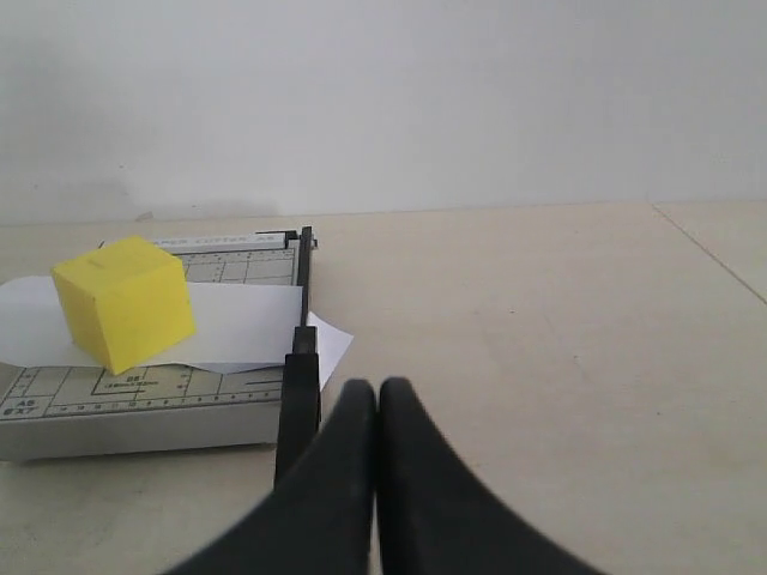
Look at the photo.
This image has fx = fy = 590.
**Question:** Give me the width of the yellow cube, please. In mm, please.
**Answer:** around 85 mm

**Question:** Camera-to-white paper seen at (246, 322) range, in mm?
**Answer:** around 445 mm

